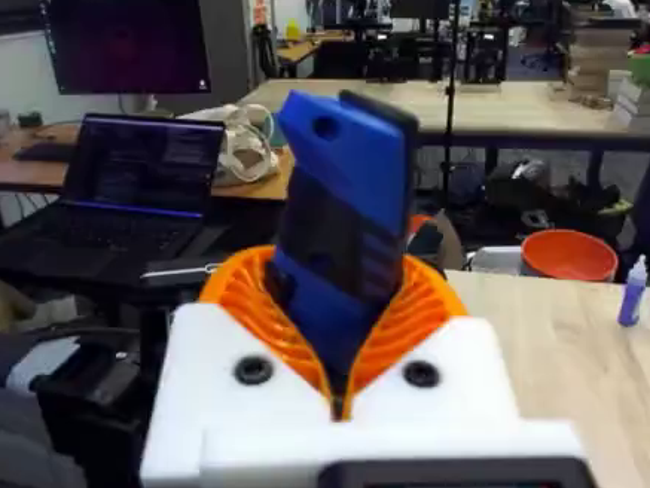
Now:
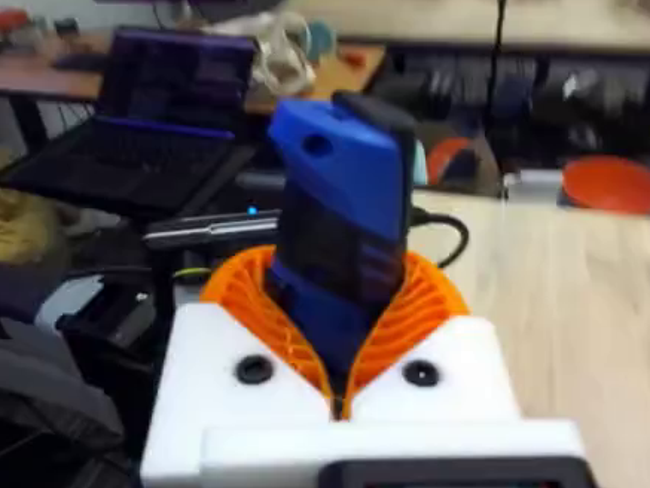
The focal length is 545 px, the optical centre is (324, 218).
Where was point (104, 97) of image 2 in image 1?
[69, 183]
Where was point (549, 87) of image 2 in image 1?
[499, 170]
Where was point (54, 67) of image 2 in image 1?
[17, 158]
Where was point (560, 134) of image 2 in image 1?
[514, 216]
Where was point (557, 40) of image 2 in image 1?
[501, 128]
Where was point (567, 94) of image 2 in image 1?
[516, 174]
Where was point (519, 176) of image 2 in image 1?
[481, 252]
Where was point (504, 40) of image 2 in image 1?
[454, 126]
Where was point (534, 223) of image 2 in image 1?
[500, 292]
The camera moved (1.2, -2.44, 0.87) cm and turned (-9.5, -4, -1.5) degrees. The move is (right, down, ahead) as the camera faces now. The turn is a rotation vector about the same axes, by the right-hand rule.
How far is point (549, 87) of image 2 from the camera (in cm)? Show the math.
In image 1: (499, 170)
Lens distortion: small
Without the rotation = (499, 170) rotated by (9.5, 4, 1.5) degrees = (550, 80)
Disparity in y = 80 - 87 = -7 px, too small to triangulate
Depth ~ 289.0 cm
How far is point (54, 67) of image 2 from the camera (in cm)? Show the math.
In image 1: (17, 158)
Lens distortion: small
Without the rotation = (17, 158) rotated by (9.5, 4, 1.5) degrees = (59, 60)
Disparity in y = 60 - 67 = -7 px, too small to triangulate
Depth ~ 165.7 cm
